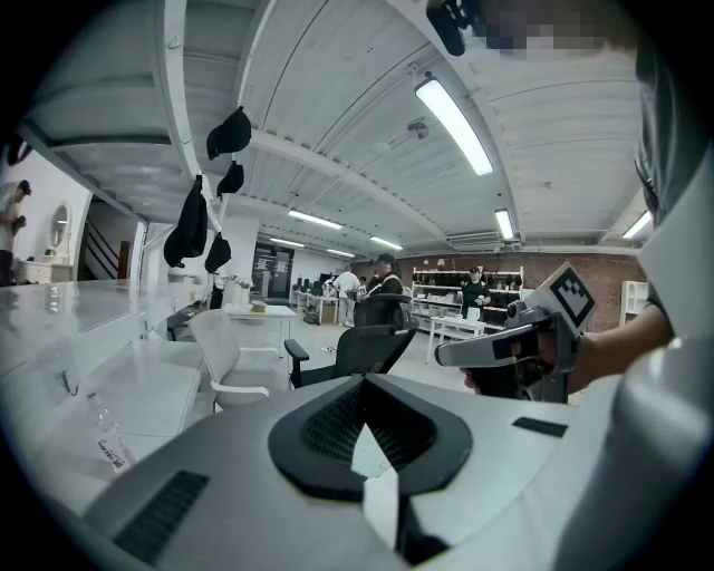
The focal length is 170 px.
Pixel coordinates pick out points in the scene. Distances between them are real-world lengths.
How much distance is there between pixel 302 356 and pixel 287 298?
4610 millimetres

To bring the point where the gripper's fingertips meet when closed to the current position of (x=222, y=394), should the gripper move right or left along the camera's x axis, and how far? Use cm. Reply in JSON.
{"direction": "left", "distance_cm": 72.7}

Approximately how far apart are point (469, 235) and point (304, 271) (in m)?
4.668

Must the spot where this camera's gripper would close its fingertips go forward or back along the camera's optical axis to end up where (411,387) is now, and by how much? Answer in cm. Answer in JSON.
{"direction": "back", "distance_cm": 2.4}

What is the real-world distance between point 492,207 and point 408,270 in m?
3.046

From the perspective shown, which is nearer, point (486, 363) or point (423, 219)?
point (486, 363)

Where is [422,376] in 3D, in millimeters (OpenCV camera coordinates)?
(894, 1267, 2173)

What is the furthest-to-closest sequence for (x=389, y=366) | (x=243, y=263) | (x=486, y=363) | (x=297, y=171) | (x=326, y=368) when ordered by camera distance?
(x=243, y=263) → (x=297, y=171) → (x=326, y=368) → (x=389, y=366) → (x=486, y=363)

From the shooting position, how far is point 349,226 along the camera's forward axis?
4.626m

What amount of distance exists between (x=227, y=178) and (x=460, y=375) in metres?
3.358

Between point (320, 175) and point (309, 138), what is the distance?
2.546ft

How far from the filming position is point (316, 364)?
2294 mm

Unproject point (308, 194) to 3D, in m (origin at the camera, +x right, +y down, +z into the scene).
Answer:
(-1.046, -1.913, 3.067)

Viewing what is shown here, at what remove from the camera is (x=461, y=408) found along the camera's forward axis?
0.054 m

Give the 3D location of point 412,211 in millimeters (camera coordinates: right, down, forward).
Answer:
(1072, -1592, 3187)

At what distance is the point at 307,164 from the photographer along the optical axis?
193.9 centimetres

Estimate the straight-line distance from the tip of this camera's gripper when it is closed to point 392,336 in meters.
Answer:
0.658

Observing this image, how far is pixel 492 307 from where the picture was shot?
3.232m

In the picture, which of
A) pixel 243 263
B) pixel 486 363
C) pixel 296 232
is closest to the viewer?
pixel 486 363

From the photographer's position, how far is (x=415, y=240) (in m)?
4.740

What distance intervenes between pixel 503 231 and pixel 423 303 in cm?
284.9

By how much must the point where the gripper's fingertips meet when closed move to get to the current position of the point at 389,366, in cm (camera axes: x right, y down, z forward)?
(17.2, 41.8, 84.2)

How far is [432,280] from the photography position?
4569mm

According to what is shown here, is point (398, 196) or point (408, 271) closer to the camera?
point (398, 196)

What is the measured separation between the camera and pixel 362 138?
1.635 meters

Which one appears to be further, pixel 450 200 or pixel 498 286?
pixel 498 286

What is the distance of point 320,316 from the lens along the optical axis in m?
4.605
